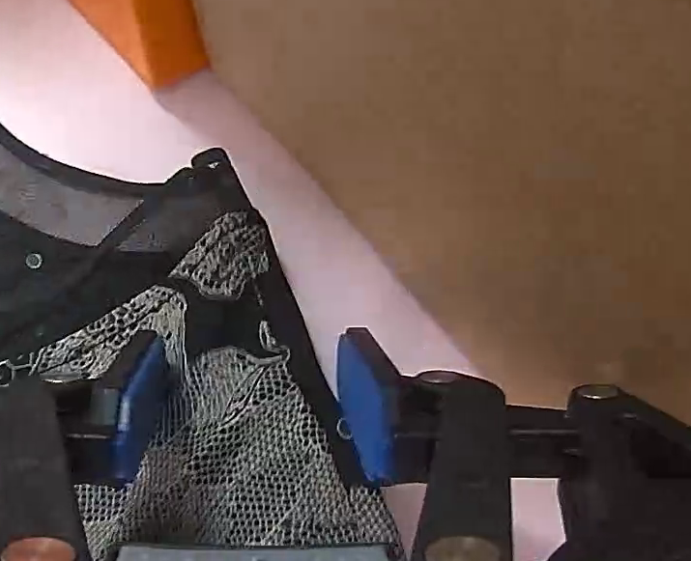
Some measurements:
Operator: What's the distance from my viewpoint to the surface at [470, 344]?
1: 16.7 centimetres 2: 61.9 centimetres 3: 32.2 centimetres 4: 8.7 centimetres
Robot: 1
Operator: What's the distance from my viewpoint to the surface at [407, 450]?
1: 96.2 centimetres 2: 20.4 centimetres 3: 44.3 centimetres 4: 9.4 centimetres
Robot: 4
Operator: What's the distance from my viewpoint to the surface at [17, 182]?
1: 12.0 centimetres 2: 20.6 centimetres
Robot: 2
